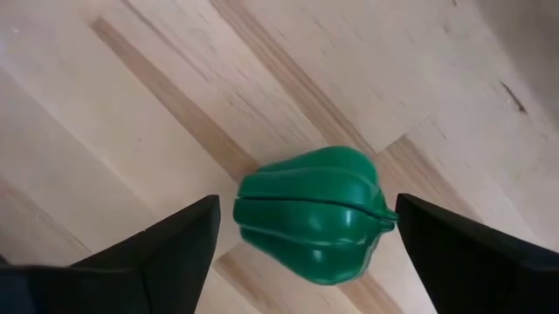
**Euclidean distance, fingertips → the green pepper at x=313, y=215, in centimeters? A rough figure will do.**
Looks like 2 centimeters.

